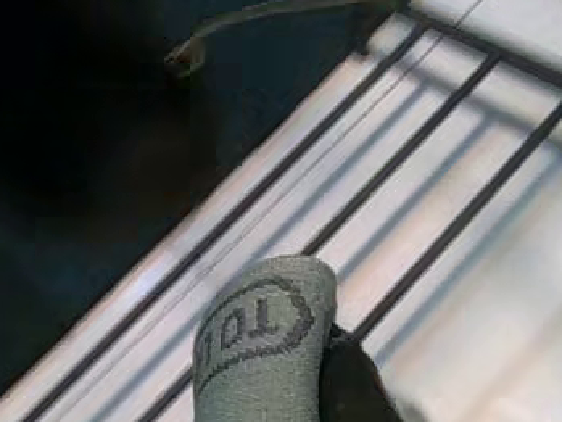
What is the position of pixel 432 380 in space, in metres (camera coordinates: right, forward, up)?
(0.168, 0.716, -0.189)

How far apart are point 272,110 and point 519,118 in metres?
0.332

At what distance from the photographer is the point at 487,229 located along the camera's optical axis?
2.619 ft

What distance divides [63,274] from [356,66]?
512 mm

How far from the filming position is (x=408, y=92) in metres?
0.935

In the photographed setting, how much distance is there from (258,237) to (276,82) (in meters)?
0.252

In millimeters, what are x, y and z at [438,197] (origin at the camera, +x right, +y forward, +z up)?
(199, 837, 16)

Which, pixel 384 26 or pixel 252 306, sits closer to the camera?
pixel 252 306

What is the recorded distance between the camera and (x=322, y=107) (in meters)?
0.949

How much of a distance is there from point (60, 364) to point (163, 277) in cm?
17.3

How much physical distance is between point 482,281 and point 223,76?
492 mm

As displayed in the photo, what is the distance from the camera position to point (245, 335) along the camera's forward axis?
0.085 metres

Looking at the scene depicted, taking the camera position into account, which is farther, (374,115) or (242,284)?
(374,115)

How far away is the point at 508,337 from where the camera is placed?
0.724m

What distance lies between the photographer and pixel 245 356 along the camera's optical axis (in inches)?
3.18

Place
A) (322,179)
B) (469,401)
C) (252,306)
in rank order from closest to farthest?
(252,306) < (469,401) < (322,179)

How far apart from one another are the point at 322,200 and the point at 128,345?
0.317 meters

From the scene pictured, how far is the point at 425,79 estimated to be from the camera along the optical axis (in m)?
0.939

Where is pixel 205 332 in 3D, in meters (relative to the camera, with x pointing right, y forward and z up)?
(-0.011, 0.097, -0.019)

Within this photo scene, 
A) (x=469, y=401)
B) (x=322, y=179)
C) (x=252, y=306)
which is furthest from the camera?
(x=322, y=179)

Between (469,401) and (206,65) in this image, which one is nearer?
(469,401)

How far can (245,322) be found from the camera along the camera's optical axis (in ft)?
0.286

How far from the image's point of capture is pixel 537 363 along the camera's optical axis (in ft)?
2.306
